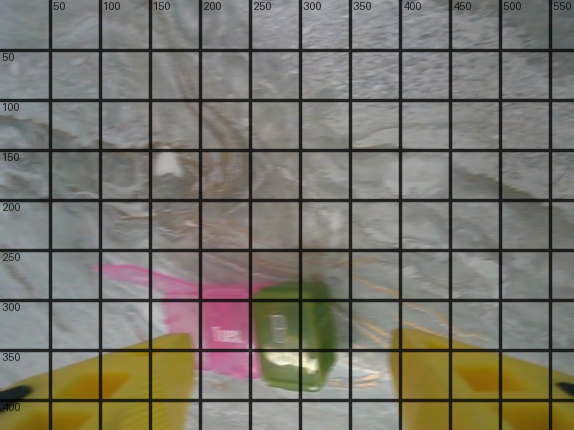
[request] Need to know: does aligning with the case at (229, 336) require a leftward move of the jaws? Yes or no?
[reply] Yes
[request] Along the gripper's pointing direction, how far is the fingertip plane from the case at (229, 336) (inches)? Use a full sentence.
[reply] Along the gripper's pointing direction, the case at (229, 336) lies ahead of the fingertips by 1.9 inches.
